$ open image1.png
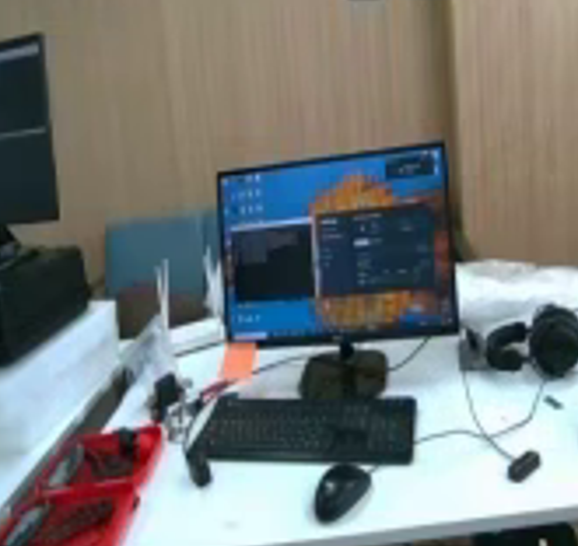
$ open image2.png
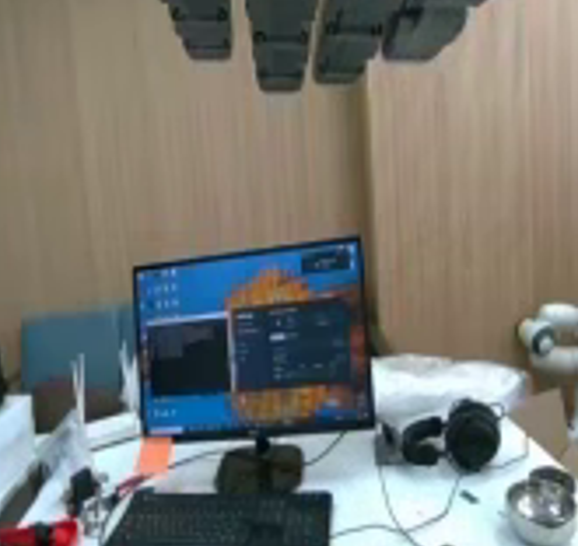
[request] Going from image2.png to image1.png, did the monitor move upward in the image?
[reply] Yes.
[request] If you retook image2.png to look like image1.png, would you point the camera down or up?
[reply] Down.
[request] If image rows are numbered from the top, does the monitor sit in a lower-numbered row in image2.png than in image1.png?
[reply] No.
